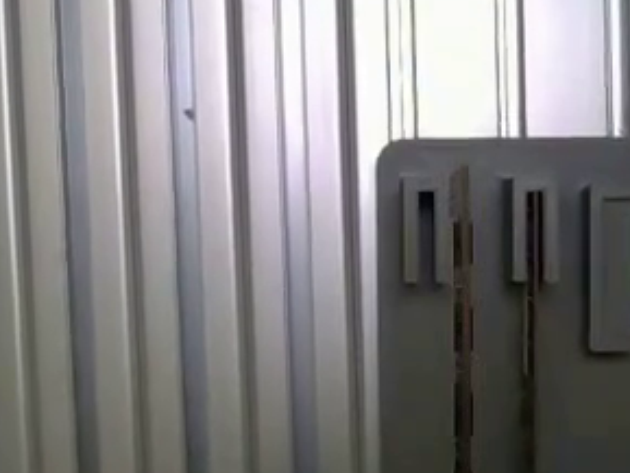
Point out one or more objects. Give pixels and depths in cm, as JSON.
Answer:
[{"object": "ribbed tabletop", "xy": [140, 284], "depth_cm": 31.6}]

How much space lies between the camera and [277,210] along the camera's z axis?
1.023ft

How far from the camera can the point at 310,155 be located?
12.23 inches

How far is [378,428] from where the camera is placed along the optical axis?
30.8 cm

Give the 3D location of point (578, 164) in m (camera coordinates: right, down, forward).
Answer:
(0.093, -0.025, 0.296)

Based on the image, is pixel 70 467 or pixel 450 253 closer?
pixel 450 253

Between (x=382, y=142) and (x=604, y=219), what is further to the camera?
(x=382, y=142)

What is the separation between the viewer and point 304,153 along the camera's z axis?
311 mm

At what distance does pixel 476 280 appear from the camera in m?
0.298

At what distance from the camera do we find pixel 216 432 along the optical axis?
31.4 centimetres

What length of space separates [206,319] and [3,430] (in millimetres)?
84

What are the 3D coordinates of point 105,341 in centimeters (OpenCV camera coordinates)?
(-7.5, 3.8, 31.7)

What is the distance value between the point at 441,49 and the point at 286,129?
6.2 centimetres

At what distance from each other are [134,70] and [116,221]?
5.4cm

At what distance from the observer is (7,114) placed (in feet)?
1.050

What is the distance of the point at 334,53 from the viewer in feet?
1.017
